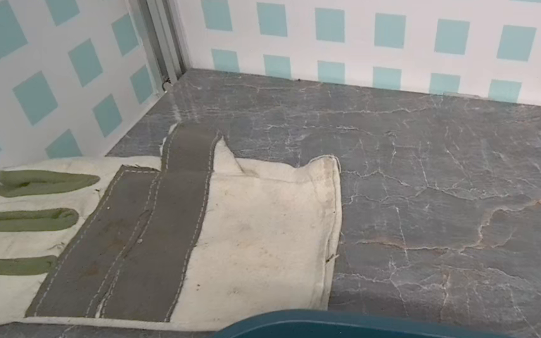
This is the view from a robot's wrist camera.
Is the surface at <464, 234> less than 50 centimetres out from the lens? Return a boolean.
true
